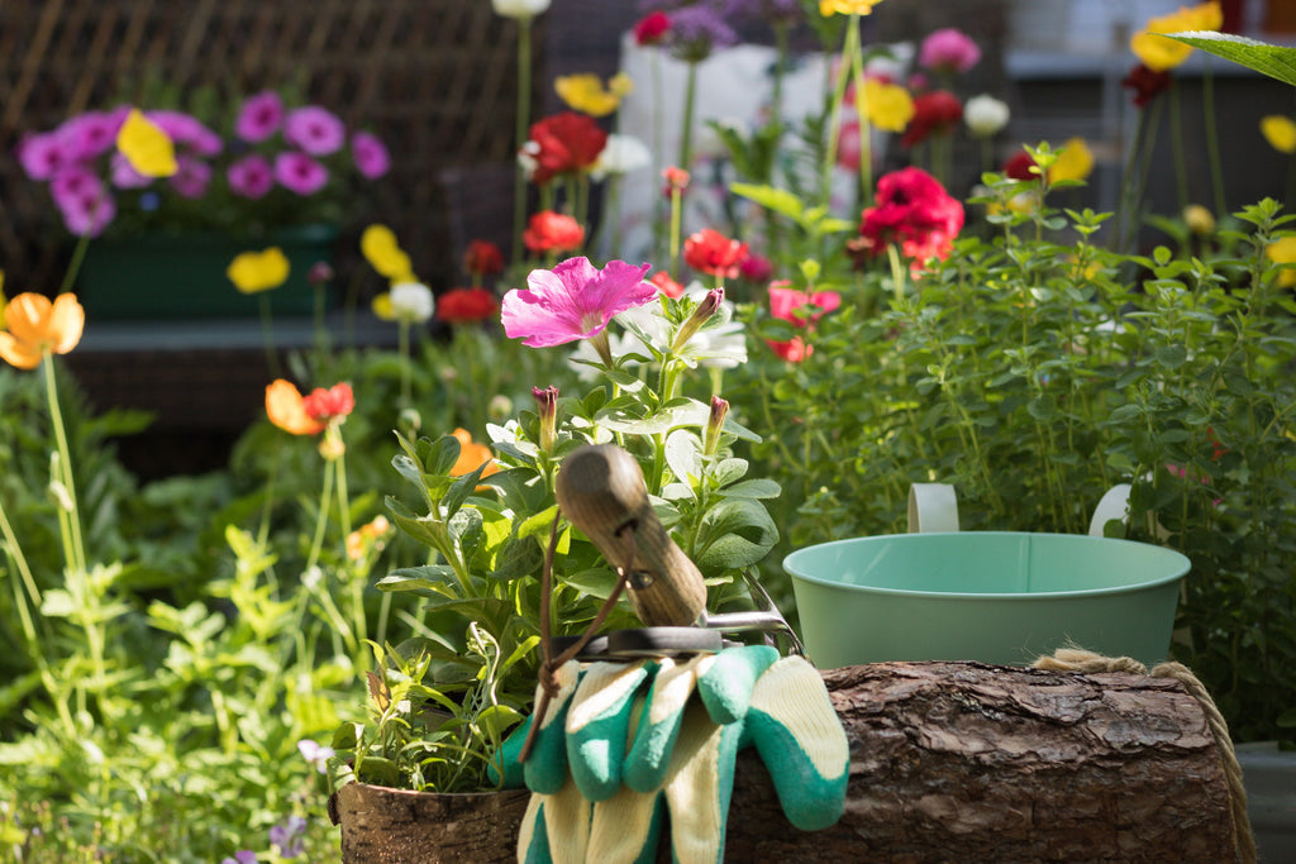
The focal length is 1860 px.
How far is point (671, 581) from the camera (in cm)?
81.0
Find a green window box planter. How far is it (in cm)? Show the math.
Pixel: (195, 276)
Opposite edges: (75, 286), (332, 258)
Apparent size = sqrt((332 - 75)^2 + (286 - 258)^2) = 259 px
Real size ≈ 41.9 cm
Depth = focal length * real size / apparent size = 1860 * 41.9 / 259 = 300.9 cm
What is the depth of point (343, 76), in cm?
323.4
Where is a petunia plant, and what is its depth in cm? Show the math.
Pixel: (530, 523)
Opposite edges: (375, 778), (713, 289)
Apparent size = sqrt((713 - 375)^2 + (778 - 289)^2) = 594 px
Real size ≈ 29.0 cm
Depth = focal length * real size / apparent size = 1860 * 29.0 / 594 = 90.8 cm
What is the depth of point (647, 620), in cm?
83.6
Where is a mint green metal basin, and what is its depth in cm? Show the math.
Pixel: (985, 597)
Opposite edges: (799, 597), (1176, 593)
Apparent size = sqrt((1176 - 799)^2 + (597 - 593)^2) = 377 px
Real size ≈ 18.8 cm
Depth = focal length * real size / apparent size = 1860 * 18.8 / 377 = 92.8 cm
